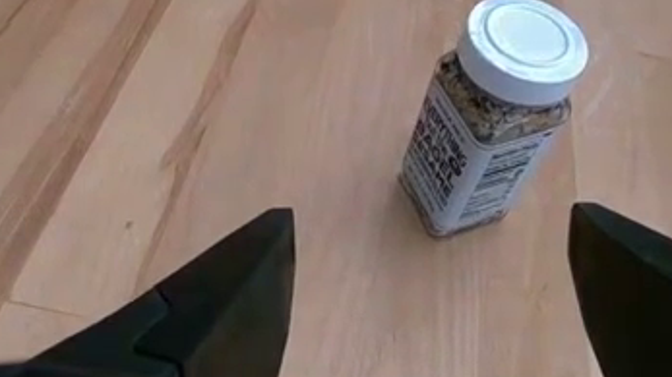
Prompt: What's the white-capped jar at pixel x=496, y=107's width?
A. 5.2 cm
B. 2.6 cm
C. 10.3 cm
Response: A

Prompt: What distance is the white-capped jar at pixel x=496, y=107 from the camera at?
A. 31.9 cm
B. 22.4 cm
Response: B

